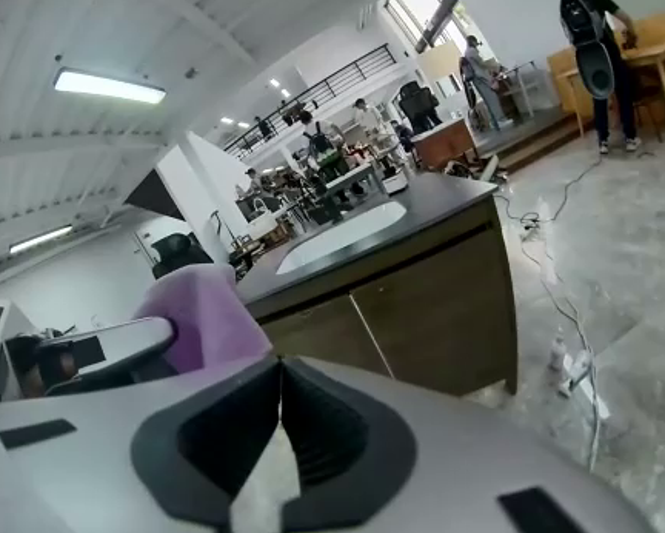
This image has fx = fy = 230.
Q1. Can you tell how far the counter at (399, 241) is from the camera? No need to be exact. Tell me briefly. Answer missing if you can't see it.
A1. Somewhere near 53 centimeters.

Q2. Point to the purple cloth, then give the depth in centimetres. Answer missing if you can't see it.
A2. (197, 319), 16 centimeters

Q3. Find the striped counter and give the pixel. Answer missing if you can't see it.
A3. missing

